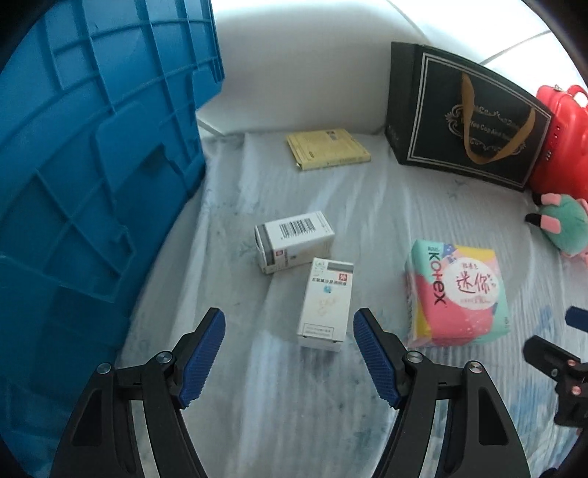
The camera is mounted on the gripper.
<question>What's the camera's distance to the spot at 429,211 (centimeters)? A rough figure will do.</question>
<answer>approx. 21 cm</answer>
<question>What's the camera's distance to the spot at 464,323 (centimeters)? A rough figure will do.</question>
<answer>approx. 10 cm</answer>
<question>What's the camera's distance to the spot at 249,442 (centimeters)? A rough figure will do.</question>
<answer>approx. 10 cm</answer>
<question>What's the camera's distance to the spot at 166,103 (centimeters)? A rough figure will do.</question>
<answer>approx. 14 cm</answer>
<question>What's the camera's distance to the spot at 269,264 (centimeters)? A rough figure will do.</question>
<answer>approx. 16 cm</answer>
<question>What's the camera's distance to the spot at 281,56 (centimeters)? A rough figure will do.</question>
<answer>approx. 26 cm</answer>
